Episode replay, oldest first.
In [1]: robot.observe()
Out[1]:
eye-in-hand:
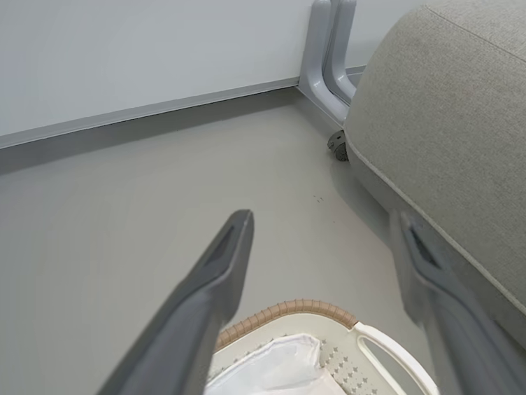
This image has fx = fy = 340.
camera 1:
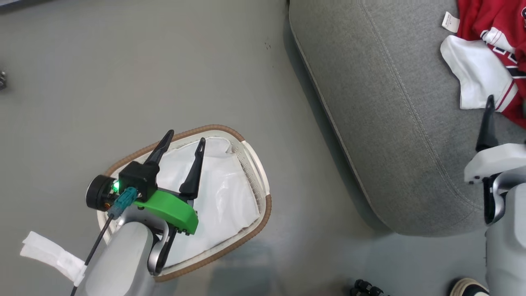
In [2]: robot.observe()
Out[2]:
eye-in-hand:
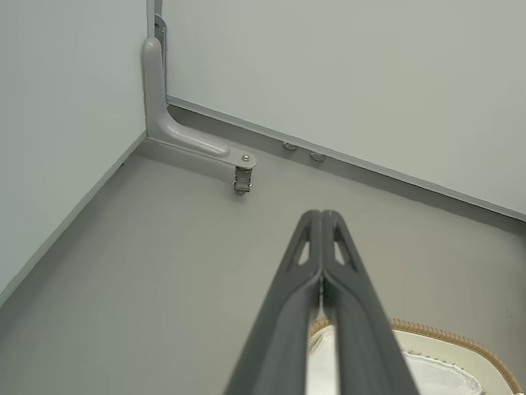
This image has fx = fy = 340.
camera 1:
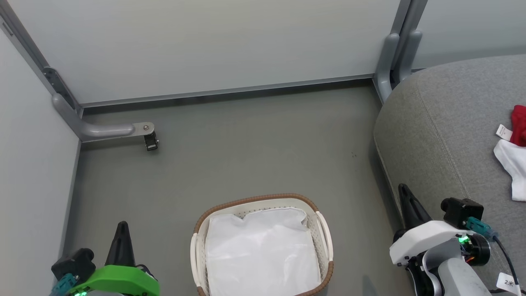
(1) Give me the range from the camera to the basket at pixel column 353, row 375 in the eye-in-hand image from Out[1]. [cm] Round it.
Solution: about 32 centimetres
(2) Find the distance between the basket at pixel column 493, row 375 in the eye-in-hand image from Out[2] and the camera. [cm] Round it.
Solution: about 39 centimetres
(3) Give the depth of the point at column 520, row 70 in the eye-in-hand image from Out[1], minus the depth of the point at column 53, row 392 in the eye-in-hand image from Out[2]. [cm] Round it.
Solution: -12 centimetres
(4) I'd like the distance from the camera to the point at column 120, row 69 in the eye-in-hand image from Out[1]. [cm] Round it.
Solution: about 52 centimetres
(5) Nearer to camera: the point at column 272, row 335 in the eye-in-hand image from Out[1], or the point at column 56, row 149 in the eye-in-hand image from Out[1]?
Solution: the point at column 272, row 335 in the eye-in-hand image from Out[1]
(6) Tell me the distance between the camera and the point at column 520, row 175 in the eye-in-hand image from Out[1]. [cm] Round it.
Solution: about 31 centimetres
